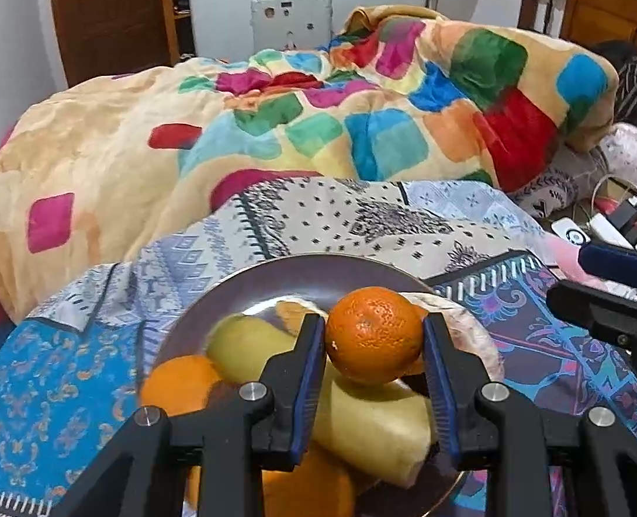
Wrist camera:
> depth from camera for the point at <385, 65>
about 74.1 centimetres
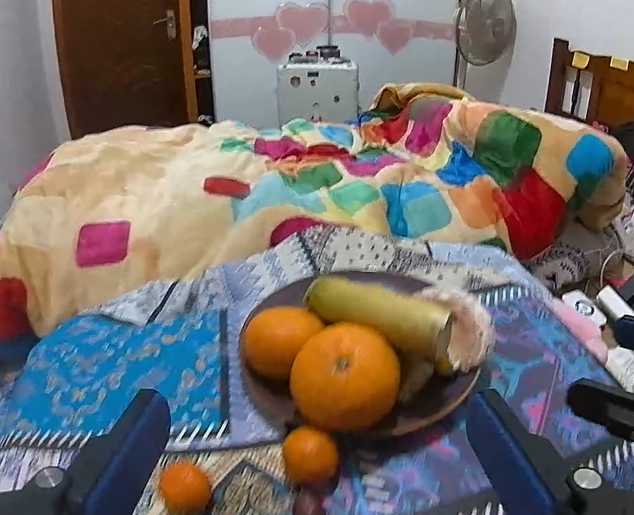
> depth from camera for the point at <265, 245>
about 53.7 centimetres
